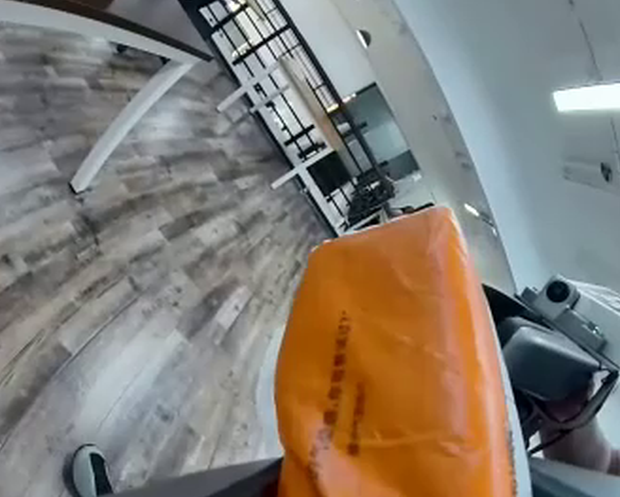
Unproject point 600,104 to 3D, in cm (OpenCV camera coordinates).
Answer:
(200.1, -127.3, 142.0)

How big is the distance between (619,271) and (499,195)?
6.706ft

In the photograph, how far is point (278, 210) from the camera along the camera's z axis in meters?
2.778

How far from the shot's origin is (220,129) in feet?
8.455

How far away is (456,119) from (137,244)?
3603mm

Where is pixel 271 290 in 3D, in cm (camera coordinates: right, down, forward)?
(-26.3, 27.0, 194.9)

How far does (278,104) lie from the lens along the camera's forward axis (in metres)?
3.714

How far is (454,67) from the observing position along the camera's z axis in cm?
300.2

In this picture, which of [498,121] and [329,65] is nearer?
[498,121]

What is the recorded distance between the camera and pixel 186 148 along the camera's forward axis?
1.977 m

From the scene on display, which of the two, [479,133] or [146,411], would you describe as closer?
[146,411]

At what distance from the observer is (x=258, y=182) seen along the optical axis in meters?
2.705

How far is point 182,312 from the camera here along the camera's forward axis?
49.18 inches

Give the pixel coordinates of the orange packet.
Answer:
(396, 488)

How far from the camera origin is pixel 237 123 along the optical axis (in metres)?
2.980

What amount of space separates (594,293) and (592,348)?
5.6 centimetres

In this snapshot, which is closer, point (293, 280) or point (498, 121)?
point (293, 280)

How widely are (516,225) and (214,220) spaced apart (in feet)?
13.943
